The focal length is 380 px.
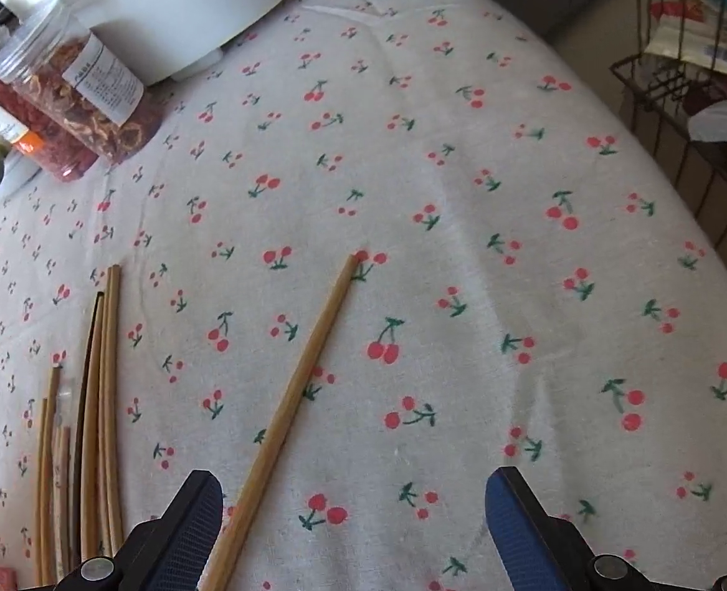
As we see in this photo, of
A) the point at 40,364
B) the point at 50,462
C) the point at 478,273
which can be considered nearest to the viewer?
the point at 478,273

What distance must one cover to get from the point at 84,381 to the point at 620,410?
240 mm

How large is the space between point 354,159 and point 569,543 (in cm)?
17.8

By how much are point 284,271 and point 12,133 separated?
0.235m

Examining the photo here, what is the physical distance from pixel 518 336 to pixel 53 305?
263mm

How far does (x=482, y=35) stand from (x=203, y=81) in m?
0.185

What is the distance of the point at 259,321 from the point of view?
186 mm

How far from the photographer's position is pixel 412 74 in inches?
8.67

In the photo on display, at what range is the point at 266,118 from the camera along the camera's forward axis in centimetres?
23.9

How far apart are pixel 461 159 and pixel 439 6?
0.437 ft

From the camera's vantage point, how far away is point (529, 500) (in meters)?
0.091

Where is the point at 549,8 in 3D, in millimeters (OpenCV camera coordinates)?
(274, -436, 545)

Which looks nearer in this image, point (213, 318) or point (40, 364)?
point (213, 318)

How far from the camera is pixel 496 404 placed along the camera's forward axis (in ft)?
0.468

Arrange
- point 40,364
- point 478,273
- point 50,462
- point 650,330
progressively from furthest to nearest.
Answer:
1. point 40,364
2. point 50,462
3. point 478,273
4. point 650,330

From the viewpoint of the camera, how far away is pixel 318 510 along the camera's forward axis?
146 mm

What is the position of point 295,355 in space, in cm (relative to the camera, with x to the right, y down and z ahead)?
(-2.6, 2.3, 17.4)

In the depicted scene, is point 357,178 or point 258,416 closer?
point 258,416

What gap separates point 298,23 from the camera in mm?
275

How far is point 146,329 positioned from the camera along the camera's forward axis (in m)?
0.206

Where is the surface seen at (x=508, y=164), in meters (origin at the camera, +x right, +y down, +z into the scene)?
(0.060, -0.055, 0.180)

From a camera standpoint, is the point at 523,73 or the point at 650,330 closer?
the point at 650,330

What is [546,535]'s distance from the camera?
79 millimetres
